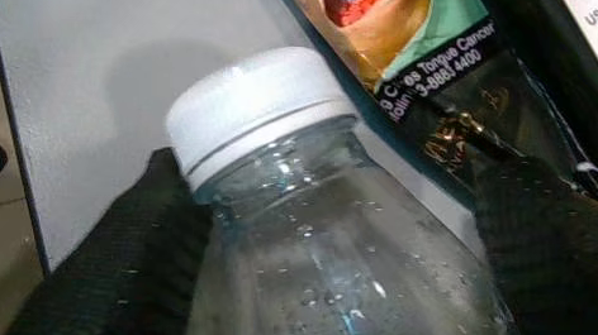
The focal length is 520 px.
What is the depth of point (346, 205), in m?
0.08
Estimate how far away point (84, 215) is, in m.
0.09
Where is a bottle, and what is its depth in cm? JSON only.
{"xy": [374, 328], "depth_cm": 7.4}
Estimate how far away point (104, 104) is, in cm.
10.0
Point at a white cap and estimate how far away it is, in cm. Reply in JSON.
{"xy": [279, 92], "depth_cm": 8.1}
